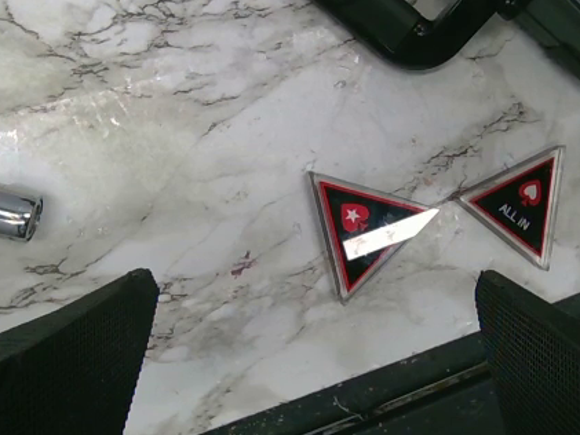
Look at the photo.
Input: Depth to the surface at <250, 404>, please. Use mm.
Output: 278 mm
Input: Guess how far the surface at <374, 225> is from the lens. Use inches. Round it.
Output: 11 in
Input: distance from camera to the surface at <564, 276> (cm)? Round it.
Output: 30 cm
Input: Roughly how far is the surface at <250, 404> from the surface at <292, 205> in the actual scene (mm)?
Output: 104 mm
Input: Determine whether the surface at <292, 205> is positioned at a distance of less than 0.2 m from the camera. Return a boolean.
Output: false
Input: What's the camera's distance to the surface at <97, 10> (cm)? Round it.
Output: 25 cm
